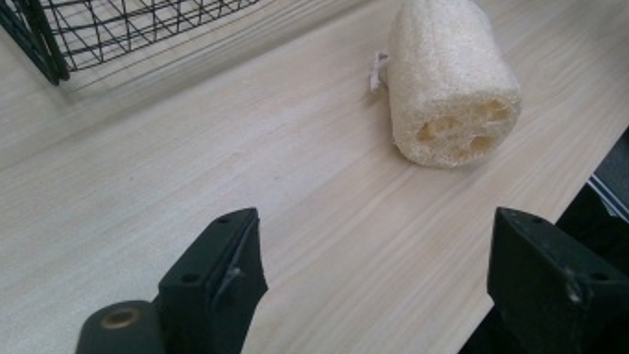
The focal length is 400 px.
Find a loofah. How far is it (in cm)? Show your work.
Position in the image: (449, 80)
Edge pixels: (389, 104), (499, 51)
Apparent span = √((499 - 389)² + (104 - 51)²) = 122 px
Actual span ≈ 5.8 cm
Distance from the camera = focal length × actual span / apparent span = 400 × 5.8 / 122 = 19.0 cm
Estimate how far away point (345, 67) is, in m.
0.243
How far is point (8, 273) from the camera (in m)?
0.149
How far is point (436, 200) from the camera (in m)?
0.229
